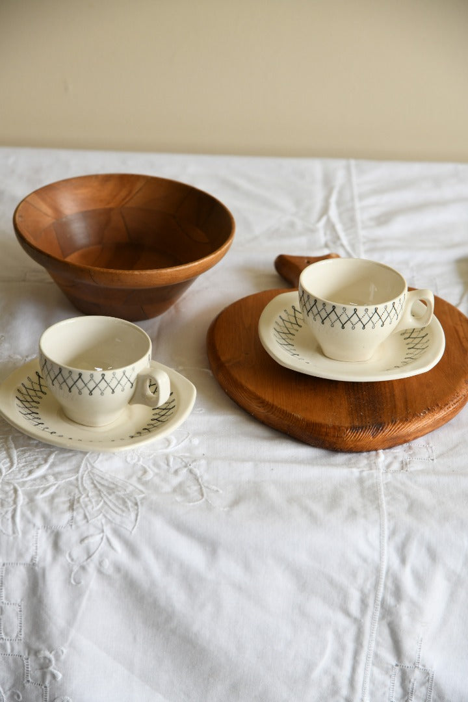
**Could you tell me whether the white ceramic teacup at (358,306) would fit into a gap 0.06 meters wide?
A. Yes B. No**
B. No

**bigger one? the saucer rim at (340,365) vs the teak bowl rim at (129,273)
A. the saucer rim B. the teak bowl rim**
B. the teak bowl rim

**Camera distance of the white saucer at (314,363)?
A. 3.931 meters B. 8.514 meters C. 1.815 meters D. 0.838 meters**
D. 0.838 meters

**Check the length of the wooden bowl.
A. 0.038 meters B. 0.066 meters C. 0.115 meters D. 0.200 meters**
D. 0.200 meters

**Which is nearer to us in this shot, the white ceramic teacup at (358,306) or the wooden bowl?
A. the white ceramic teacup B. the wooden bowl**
A. the white ceramic teacup

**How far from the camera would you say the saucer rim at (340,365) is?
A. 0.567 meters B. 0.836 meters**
B. 0.836 meters

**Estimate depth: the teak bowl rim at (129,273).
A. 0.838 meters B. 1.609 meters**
A. 0.838 meters

